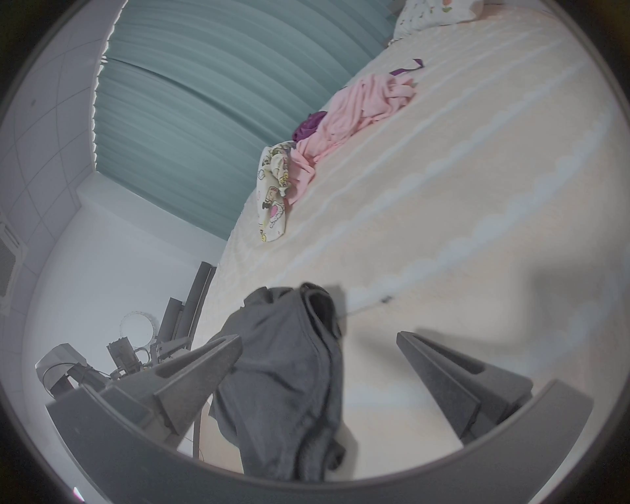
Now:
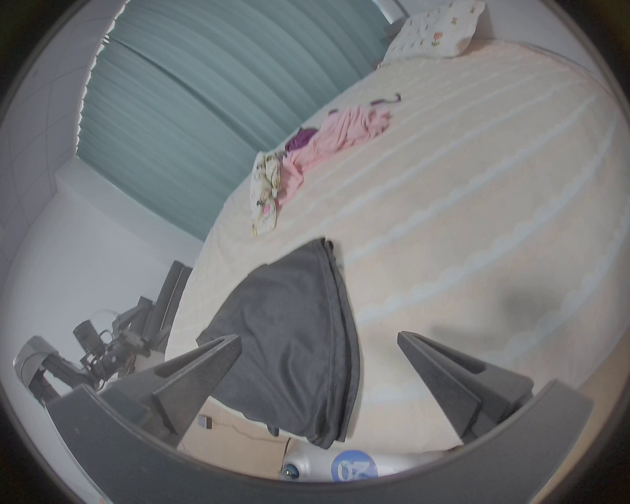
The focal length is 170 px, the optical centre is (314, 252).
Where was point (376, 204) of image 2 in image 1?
[414, 201]
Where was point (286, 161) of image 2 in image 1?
[294, 153]
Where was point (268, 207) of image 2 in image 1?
[276, 209]
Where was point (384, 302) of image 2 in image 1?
hidden
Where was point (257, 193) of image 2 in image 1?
[262, 194]
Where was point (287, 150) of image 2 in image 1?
[295, 140]
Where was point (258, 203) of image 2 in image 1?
[264, 205]
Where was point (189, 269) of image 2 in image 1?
[214, 270]
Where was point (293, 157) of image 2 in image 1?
[301, 147]
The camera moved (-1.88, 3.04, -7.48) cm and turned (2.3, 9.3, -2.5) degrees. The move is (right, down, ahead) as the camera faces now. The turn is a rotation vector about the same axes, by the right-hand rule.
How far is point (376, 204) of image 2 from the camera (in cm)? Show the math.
Match in image 1: (414, 201)
Lens distortion: too large to triangulate
Depth by eye: about 22.3 cm
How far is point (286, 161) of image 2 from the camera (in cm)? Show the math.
Match in image 1: (294, 153)
Lens distortion: too large to triangulate
Depth by eye: about 46.0 cm
